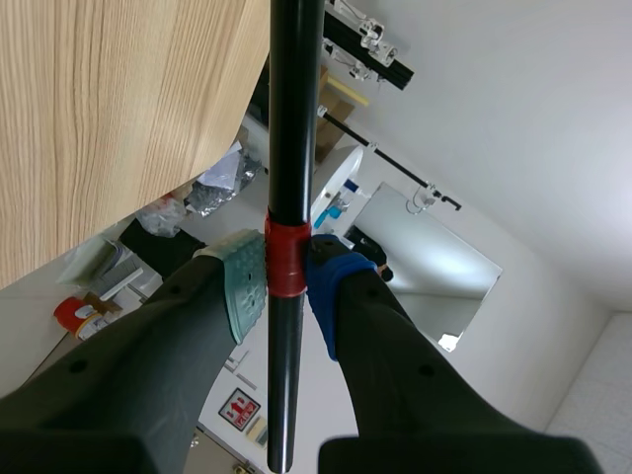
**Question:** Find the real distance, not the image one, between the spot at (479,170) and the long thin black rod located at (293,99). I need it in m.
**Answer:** 2.15

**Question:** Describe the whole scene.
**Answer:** A gripper with two dark fingers, one with a pale green pad and the other with a blue one, holds a black rod at a red band. A light wood-grain surface fills the upper left. Behind are white walls, assorted clutter and a red sign with a white arrow, all seen at a tilt.

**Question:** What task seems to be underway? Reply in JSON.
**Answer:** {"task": "gripping and holding a black rod by its red band"}

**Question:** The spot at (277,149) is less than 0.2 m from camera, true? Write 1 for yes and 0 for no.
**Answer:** 1

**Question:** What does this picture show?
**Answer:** A gripper holds a black rod with a red band beside a light wooden surface in a cluttered, white-walled room.

